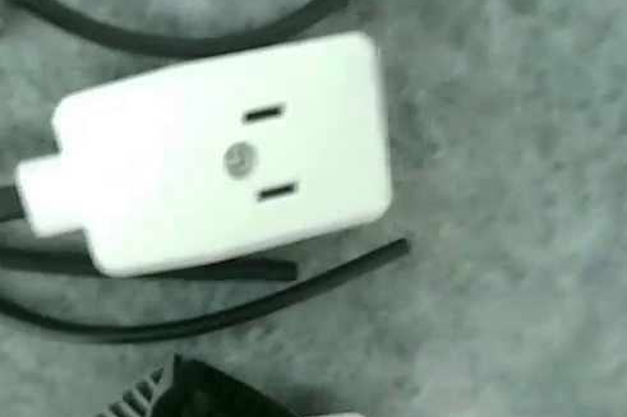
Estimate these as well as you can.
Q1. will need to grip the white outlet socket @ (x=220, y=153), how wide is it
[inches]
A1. Probably around 1.2 in.

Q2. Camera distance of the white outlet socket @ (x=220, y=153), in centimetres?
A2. The white outlet socket @ (x=220, y=153) sits about 8.6 cm away.

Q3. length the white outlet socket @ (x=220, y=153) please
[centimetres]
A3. Around 5.7 cm long.

